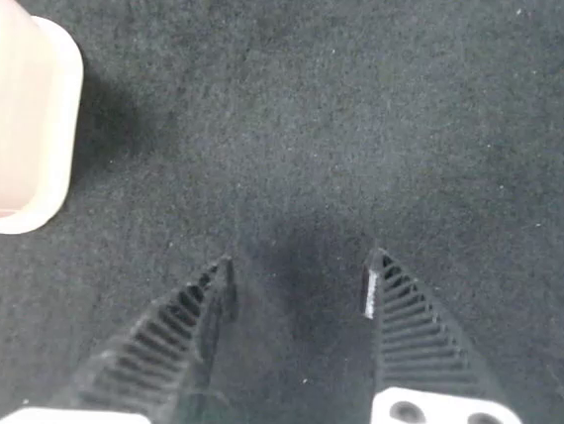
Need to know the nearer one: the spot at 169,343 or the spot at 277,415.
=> the spot at 169,343
